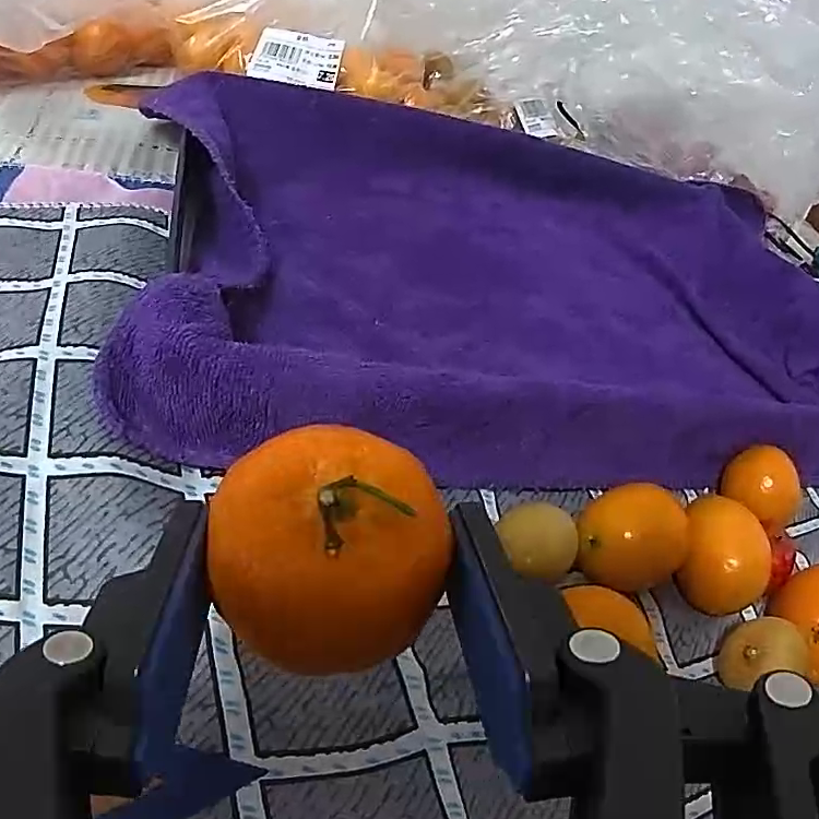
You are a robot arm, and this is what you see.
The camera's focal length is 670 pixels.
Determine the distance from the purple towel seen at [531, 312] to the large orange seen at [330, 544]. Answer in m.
0.196 m.
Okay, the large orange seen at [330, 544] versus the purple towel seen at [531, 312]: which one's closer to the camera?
The large orange.
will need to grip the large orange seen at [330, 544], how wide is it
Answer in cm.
3.8 cm.
